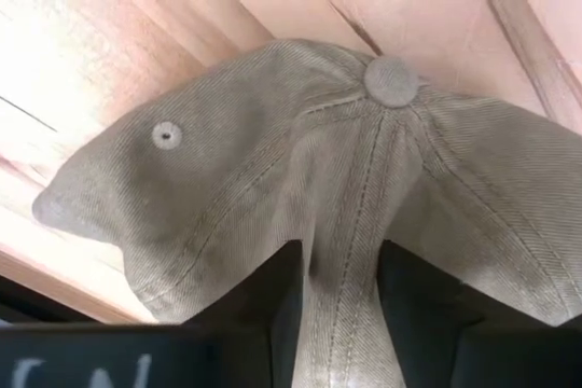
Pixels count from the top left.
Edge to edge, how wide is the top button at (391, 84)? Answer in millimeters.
16 mm
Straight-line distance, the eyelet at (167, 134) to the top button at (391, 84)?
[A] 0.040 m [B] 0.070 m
[B] 0.070 m
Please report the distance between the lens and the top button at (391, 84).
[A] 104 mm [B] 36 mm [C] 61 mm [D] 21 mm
[A] 104 mm
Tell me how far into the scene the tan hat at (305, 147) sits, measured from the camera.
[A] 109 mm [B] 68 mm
[A] 109 mm
